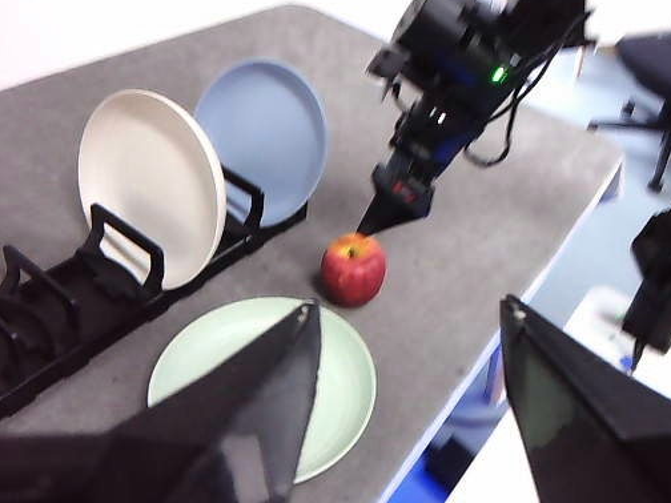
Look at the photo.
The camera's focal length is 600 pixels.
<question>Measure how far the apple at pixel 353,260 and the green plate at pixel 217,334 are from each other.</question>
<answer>about 15.3 centimeters</answer>
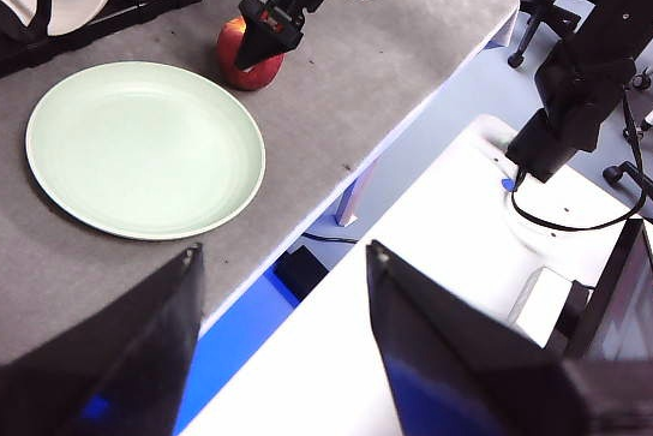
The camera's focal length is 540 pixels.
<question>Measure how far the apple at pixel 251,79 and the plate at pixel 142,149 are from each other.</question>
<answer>about 13.9 centimeters</answer>
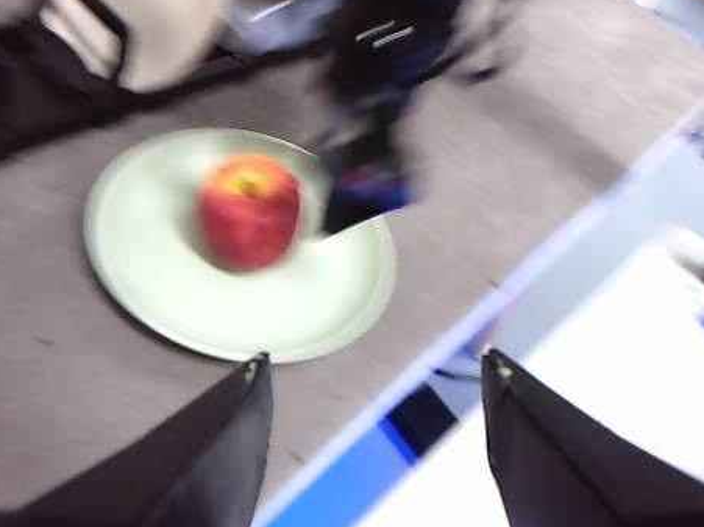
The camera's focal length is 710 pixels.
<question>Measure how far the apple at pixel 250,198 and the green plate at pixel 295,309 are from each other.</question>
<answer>about 8.3 centimeters</answer>
